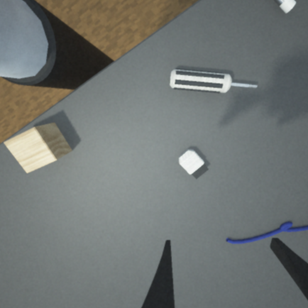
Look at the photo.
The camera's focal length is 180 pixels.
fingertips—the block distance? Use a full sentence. The distance from the fingertips to the block is 22.1 cm.
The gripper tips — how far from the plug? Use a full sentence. The distance separating the plug from the fingertips is 14.5 cm.
